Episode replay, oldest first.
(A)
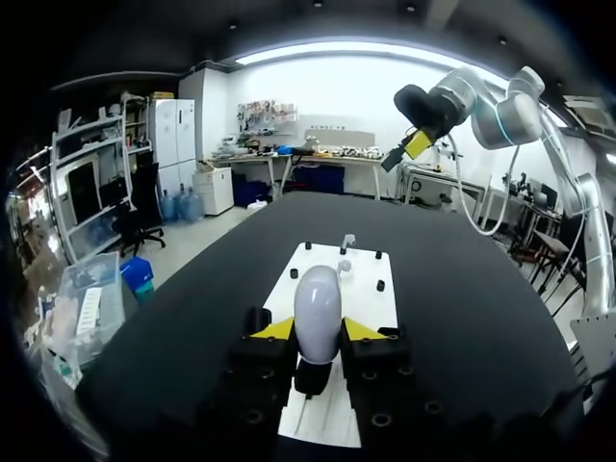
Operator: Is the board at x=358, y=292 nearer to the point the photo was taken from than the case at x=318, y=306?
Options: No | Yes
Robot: No
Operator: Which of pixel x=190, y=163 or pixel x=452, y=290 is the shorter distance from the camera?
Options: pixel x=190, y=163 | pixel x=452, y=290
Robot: pixel x=452, y=290
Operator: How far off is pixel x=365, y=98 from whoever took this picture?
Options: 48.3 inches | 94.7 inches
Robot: 94.7 inches
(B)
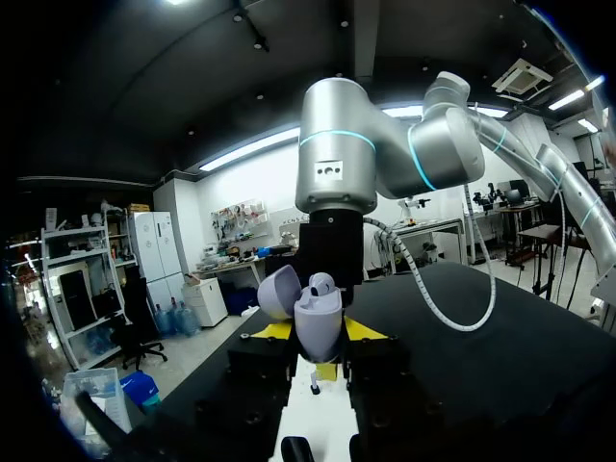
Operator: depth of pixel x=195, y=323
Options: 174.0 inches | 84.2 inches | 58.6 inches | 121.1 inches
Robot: 84.2 inches
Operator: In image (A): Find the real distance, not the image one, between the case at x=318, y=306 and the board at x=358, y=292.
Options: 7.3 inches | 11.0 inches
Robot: 7.3 inches
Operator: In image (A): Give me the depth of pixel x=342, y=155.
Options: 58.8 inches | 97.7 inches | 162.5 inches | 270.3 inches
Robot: 97.7 inches
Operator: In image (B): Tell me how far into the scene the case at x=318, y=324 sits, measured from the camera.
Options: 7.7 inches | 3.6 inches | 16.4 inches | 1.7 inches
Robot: 3.6 inches
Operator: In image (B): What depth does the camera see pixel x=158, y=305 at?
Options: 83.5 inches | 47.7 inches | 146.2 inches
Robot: 83.5 inches
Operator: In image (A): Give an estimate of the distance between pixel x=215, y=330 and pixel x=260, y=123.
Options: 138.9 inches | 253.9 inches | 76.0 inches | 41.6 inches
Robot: 138.9 inches
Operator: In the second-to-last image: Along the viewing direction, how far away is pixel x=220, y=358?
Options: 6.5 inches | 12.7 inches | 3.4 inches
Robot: 6.5 inches
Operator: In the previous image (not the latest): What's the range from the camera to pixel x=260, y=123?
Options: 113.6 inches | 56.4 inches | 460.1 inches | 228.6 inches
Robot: 113.6 inches
